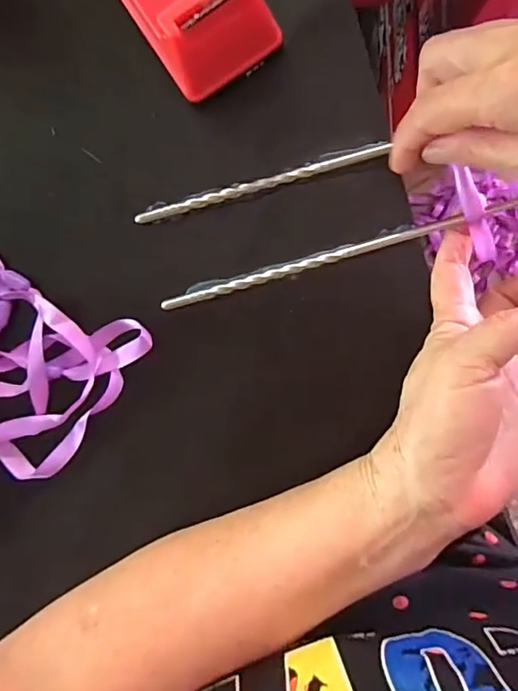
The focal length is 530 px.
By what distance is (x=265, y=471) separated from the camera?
304 millimetres

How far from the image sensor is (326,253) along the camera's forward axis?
0.277m

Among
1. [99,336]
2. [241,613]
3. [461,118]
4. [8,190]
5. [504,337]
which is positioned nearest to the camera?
[461,118]

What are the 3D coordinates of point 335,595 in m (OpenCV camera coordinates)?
(0.036, 0.113, 0.260)

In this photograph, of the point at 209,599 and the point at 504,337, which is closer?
the point at 504,337

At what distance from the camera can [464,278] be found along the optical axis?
269mm

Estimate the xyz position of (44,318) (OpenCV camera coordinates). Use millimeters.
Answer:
(-117, -17, 294)

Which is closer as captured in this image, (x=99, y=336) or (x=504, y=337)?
(x=504, y=337)

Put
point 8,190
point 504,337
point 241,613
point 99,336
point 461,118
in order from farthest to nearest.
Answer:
point 8,190 → point 99,336 → point 241,613 → point 504,337 → point 461,118

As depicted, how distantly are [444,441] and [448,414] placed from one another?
11mm

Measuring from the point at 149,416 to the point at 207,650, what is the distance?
0.391 ft

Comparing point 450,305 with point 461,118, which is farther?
point 450,305

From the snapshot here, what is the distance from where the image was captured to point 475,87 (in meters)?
0.192

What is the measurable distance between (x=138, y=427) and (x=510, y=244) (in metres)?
0.616

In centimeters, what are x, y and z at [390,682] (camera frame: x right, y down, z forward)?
(5.6, 13.8, 23.8)

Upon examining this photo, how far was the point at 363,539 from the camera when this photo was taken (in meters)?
0.247

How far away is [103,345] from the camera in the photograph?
0.299 metres

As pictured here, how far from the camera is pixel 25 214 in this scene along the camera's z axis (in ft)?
1.153

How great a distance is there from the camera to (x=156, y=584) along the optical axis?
0.265 m

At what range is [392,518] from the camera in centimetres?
24.4

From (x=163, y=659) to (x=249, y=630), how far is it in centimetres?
3.9

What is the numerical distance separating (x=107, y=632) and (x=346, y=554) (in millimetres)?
114

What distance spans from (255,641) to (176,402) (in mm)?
123
